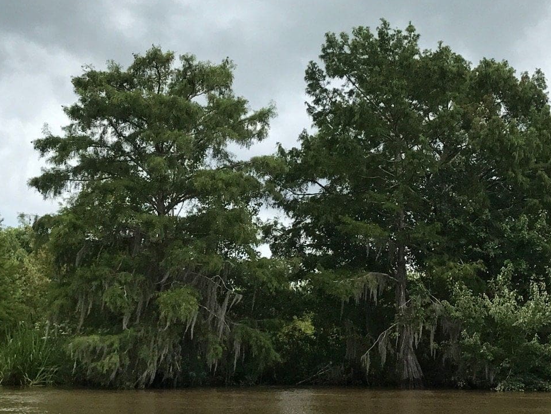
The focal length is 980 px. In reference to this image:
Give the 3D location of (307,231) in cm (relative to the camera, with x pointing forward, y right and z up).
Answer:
(3115, 98, -76)

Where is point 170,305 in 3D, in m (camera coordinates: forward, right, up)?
(26.06, -2.79, -2.62)

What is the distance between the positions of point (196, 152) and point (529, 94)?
10.0 metres

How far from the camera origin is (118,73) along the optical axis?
2822 centimetres

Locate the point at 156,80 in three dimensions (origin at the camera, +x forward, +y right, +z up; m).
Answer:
(28.78, -3.50, 3.72)

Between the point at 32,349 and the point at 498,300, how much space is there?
12.8 m

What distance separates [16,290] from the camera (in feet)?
105

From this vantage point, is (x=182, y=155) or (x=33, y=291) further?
(x=33, y=291)

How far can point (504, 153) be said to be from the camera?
28054 mm

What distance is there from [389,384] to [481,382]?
9.42 ft

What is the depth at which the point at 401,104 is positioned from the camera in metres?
28.8

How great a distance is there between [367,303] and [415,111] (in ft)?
19.5

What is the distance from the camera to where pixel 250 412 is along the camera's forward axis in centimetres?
1772

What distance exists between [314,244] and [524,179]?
6840 mm

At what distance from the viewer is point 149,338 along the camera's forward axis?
87.2ft

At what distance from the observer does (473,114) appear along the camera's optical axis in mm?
28689

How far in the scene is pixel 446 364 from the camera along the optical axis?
2917 cm

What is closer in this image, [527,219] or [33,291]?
[527,219]

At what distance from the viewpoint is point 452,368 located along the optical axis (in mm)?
29105

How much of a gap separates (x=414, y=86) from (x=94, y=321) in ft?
38.2
